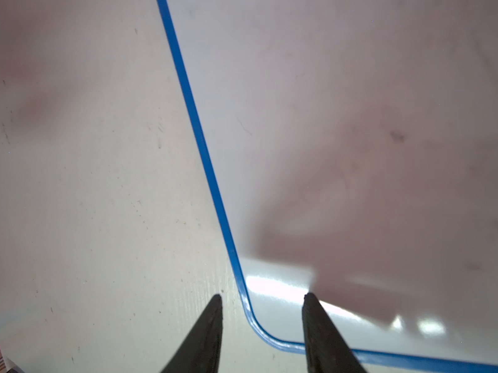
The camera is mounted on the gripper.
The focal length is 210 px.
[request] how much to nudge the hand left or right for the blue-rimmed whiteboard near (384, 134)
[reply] 4.8 cm right.
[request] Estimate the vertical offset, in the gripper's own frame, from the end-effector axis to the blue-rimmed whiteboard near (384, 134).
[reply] 6.8 cm up.
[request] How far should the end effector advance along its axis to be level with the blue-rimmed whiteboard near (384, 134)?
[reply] About 2.3 cm.
